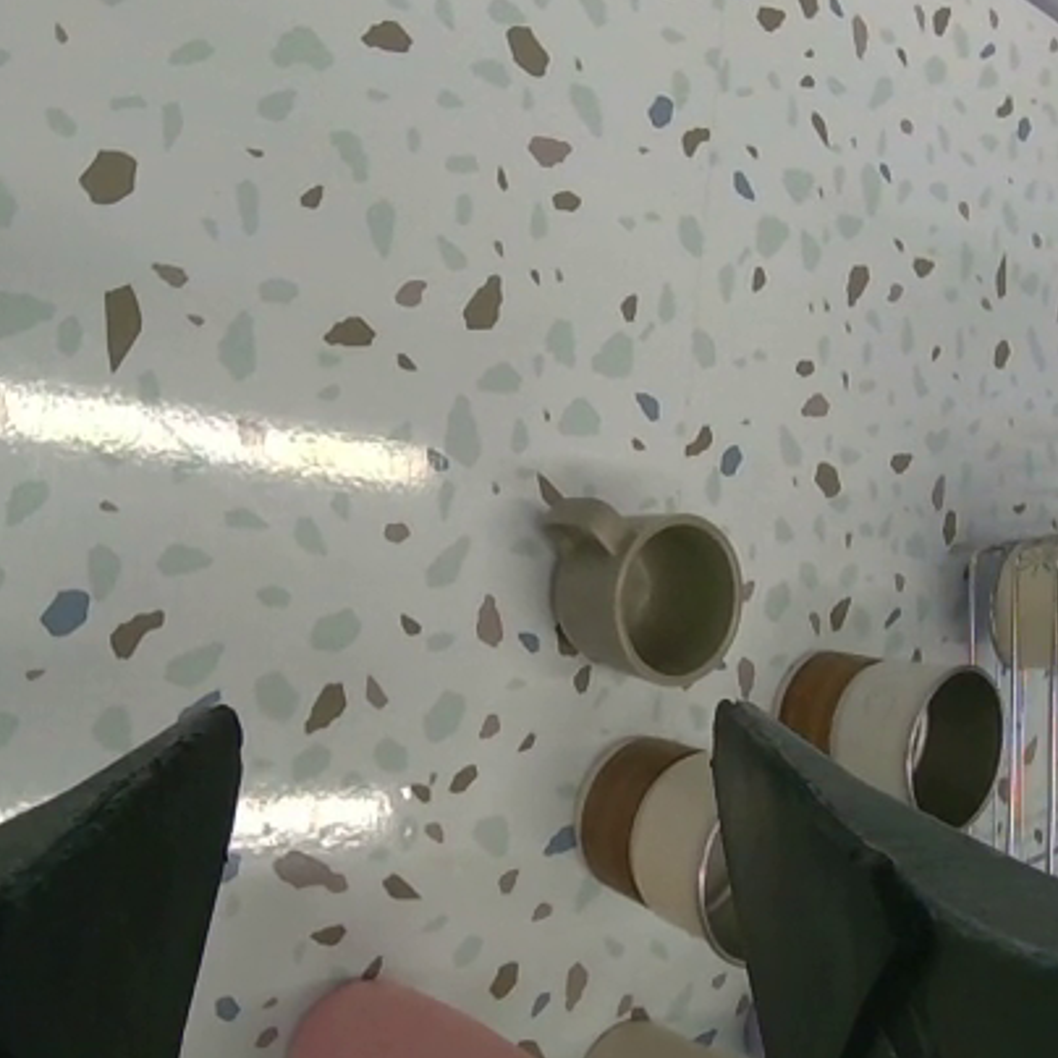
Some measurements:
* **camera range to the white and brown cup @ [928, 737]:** 506 mm
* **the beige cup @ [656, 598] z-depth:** 436 mm
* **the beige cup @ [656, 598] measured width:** 76 mm
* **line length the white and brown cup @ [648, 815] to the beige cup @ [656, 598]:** 91 mm
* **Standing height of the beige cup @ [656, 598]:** 53 mm
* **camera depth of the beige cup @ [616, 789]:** 419 mm
